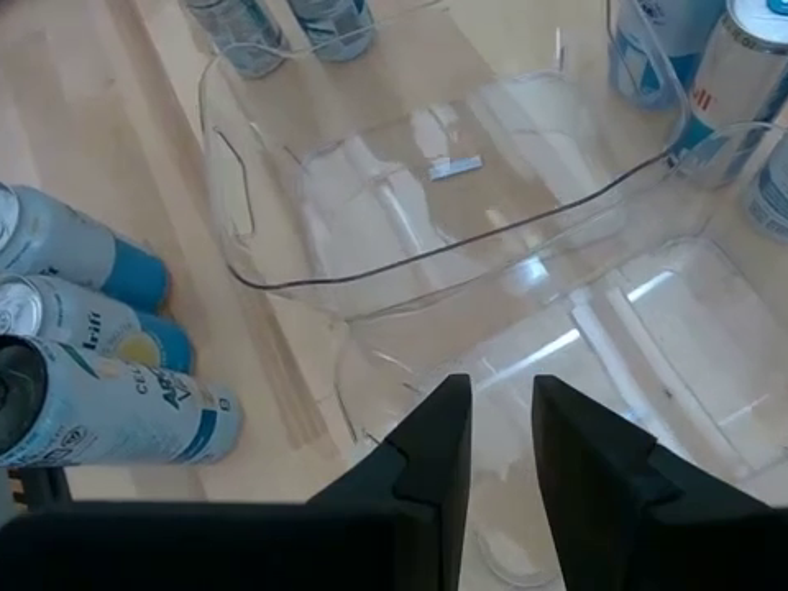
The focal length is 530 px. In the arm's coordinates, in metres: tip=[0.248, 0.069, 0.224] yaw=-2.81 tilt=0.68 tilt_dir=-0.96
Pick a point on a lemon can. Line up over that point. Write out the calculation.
Lemon can: pixel (17, 304)
Where the gripper would land: (550, 435)
Error right in the image ≈ -0.266 m
Error up in the image ≈ 0.061 m
Image right, in the arm's axes = (cos(yaw), sin(yaw)) = (cos(-2.81), sin(-2.81)) = (-0.946, -0.326)
Image up, in the arm's axes = (-sin(yaw), cos(yaw)) = (0.326, -0.946)
Move = error right · image right + error up · image up = -0.266 · (-0.946, -0.326) + 0.061 · (0.326, -0.946) = (0.272, 0.029) m
Goal = tip + move = (0.248, 0.069) + (0.272, 0.029) = (0.520, 0.098) m
Distance to move = √(0.272² + 0.029²) = 0.274 m
Already lined up (within 0.02 m)? 0.274 ≥ 0.02, so no
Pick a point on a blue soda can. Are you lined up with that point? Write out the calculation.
Blue soda can: pixel (324, 27)
Where the gripper would land: (550, 435)
Error right in the image ≈ -0.158 m
Error up in the image ≈ 0.307 m
Image right, in the arm's axes = (cos(yaw), sin(yaw)) = (cos(-2.81), sin(-2.81)) = (-0.946, -0.326)
Image up, in the arm's axes = (-sin(yaw), cos(yaw)) = (0.326, -0.946)
Move = error right · image right + error up · image up = -0.158 · (-0.946, -0.326) + 0.307 · (0.326, -0.946) = (0.250, -0.239) m
Goal = tip + move = (0.248, 0.069) + (0.250, -0.239) = (0.498, -0.170) m
Distance to move = √(0.250² + (-0.239)²) = 0.346 m
Lined up (within 0.02 m)? 0.346 ≥ 0.02, so no
